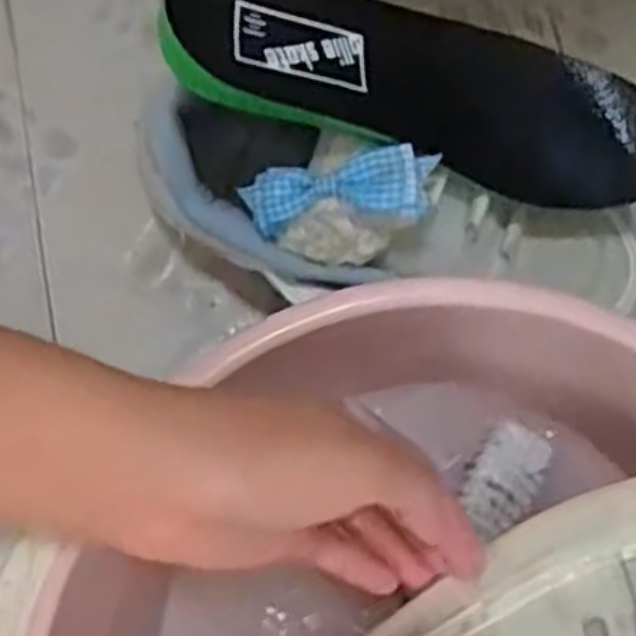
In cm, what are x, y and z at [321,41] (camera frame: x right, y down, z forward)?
(0.1, -11.3, 37.7)

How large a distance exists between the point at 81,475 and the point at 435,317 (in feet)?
0.496

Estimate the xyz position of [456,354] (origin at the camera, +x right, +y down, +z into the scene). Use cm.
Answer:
(5.9, 1.5, 40.2)

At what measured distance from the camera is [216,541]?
307 mm

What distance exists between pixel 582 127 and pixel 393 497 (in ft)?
0.670

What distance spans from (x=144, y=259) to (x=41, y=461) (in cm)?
23.2

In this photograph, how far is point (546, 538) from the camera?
1.173 ft

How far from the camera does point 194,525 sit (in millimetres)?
290

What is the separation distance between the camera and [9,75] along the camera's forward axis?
51.7cm

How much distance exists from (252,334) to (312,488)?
0.287 ft

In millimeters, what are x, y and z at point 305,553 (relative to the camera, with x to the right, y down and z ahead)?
(-4, 84, 355)

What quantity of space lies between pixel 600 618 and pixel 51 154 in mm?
351

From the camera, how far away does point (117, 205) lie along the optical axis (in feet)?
1.629

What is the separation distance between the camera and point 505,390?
0.433m

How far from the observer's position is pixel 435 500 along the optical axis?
32.0 cm

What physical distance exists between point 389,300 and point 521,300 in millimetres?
51

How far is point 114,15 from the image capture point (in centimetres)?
52.6

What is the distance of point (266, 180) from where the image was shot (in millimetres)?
390
